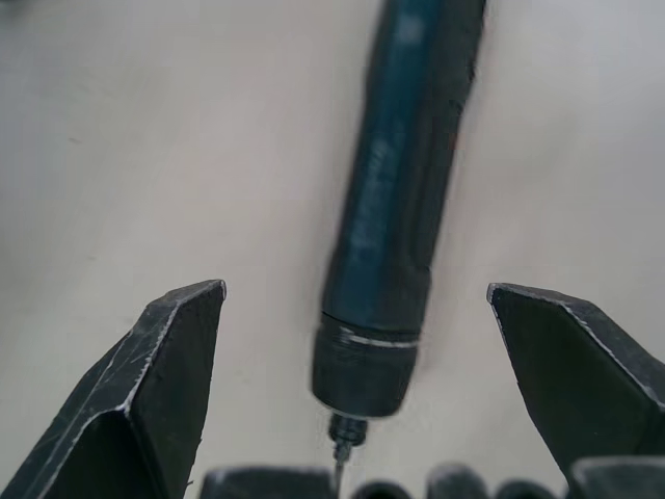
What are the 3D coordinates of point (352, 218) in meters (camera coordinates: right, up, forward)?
(0.007, 0.009, 0.134)

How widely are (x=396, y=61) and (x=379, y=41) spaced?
0.57 inches

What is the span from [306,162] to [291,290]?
0.050 m

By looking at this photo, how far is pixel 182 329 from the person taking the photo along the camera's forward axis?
76mm

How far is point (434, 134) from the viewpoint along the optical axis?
13.4cm

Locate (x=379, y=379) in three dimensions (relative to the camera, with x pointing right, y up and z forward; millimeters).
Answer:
(16, -44, 133)

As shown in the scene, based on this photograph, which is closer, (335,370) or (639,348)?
(639,348)

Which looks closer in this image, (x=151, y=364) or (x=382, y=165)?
(x=151, y=364)

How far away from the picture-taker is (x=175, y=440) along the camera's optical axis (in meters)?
0.068

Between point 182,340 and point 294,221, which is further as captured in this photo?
point 294,221

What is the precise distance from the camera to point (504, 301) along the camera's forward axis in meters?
0.099

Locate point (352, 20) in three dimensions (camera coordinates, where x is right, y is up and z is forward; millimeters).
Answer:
(8, 86, 153)

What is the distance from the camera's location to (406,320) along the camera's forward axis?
133 millimetres

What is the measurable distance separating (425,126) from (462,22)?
3.7cm

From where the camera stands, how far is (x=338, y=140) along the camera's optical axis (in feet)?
0.514

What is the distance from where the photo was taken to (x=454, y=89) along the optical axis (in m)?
0.135

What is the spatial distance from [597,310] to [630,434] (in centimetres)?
2.2

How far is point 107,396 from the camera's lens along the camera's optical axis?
5.9 cm

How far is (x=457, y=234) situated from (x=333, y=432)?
0.274ft

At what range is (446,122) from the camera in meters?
0.135

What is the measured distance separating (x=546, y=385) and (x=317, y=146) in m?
0.113
